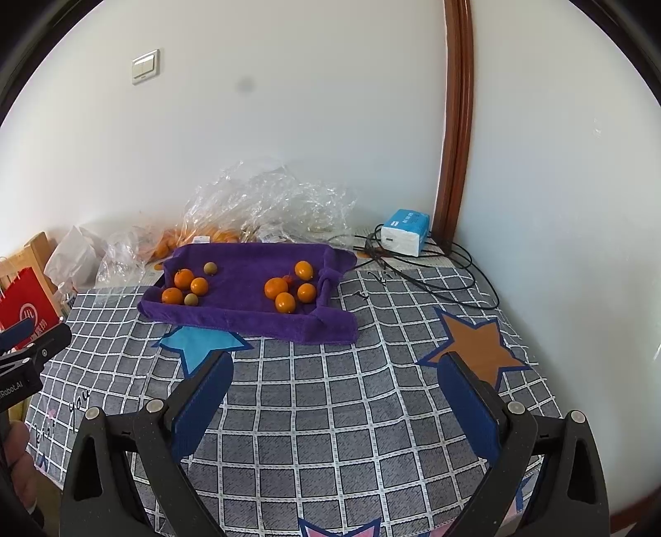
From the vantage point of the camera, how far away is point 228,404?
10.39 inches

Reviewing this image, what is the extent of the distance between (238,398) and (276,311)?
0.156m

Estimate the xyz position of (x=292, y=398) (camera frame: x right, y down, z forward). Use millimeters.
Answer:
(-51, 141, 280)

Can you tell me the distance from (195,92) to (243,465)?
729 millimetres

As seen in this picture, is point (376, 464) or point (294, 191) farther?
point (294, 191)

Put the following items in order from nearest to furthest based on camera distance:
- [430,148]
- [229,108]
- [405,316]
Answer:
[405,316], [229,108], [430,148]

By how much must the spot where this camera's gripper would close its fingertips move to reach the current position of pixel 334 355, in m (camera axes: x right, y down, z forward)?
(-0.003, 0.063, 0.205)

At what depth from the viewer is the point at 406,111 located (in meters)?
0.516

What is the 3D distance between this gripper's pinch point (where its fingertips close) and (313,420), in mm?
175

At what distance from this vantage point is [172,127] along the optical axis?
0.457m

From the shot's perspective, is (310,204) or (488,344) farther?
(310,204)

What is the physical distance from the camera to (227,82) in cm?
42.5

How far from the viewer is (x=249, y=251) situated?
50.9cm

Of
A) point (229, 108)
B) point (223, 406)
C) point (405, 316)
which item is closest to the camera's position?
point (223, 406)

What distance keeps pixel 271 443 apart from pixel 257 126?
0.618 m

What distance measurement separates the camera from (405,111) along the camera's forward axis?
1.694ft

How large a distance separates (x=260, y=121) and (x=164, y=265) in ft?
1.275

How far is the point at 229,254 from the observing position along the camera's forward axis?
50.9cm

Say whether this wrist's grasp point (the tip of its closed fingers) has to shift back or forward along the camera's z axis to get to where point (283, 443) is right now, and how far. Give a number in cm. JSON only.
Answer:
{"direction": "forward", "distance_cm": 10.0}

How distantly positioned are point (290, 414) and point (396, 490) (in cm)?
14.8

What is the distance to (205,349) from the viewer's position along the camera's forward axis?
332 millimetres

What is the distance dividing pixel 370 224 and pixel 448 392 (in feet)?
2.045

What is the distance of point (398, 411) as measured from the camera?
0.256 m

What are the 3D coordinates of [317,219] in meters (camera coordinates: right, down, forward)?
(-0.043, -0.144, 0.583)

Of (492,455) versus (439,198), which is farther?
(439,198)

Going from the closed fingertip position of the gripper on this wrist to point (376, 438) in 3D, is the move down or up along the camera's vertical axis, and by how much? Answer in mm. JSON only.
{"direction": "down", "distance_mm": 132}

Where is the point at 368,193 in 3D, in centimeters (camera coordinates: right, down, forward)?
(8.6, -22.9, 63.4)
